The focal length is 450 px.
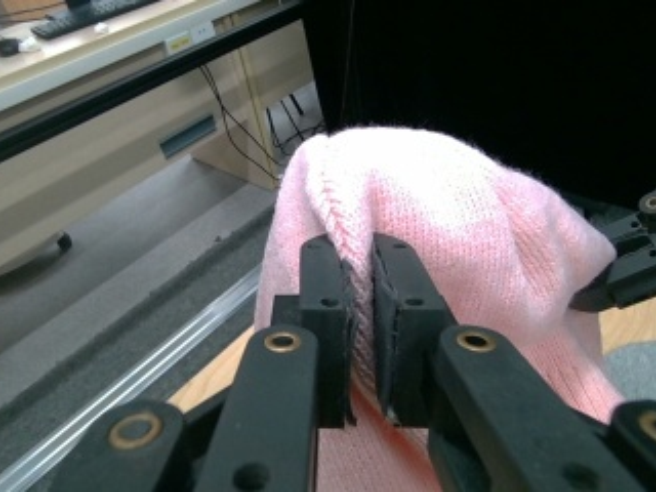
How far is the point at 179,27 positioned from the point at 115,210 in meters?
0.880

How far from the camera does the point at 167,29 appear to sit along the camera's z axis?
47.15 inches

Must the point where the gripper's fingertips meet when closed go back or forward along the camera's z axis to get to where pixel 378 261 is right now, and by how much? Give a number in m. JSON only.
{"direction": "back", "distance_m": 0.017}

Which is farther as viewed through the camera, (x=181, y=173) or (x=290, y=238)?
(x=181, y=173)

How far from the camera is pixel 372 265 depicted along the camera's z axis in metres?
0.103

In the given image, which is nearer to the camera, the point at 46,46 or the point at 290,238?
the point at 290,238

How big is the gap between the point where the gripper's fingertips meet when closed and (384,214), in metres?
0.019

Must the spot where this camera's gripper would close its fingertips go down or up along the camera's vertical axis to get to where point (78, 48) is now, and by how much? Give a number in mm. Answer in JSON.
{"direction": "up", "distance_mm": 501}

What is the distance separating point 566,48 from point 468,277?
3.758 ft

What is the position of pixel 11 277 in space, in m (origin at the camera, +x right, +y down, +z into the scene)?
(-1.163, 0.117, 1.571)

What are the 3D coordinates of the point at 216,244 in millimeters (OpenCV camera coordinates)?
(-395, -4, 1556)

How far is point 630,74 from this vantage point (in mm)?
984

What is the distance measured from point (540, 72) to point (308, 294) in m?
1.236

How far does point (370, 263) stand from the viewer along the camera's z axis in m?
0.103

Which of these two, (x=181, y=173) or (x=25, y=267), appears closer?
(x=25, y=267)

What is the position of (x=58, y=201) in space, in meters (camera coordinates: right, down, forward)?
(-0.738, -0.121, 1.179)

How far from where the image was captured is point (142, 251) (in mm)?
1584

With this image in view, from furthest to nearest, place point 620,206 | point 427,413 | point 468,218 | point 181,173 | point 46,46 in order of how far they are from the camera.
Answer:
point 181,173
point 620,206
point 46,46
point 468,218
point 427,413

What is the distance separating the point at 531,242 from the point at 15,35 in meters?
1.517

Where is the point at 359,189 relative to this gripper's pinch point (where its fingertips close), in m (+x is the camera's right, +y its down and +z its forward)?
(0.004, -0.022, 0.003)

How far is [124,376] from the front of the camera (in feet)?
3.950

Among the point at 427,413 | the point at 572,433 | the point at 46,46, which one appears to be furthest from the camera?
the point at 46,46

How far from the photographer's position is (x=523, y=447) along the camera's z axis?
0.170ft

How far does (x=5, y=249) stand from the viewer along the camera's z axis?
44.19 inches

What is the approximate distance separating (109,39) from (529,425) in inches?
52.50

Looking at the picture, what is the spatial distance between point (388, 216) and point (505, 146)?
1336 mm

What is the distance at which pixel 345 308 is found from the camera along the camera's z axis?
78mm
